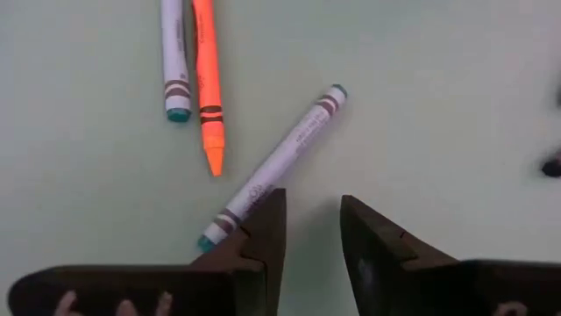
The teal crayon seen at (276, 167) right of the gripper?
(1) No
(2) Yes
1
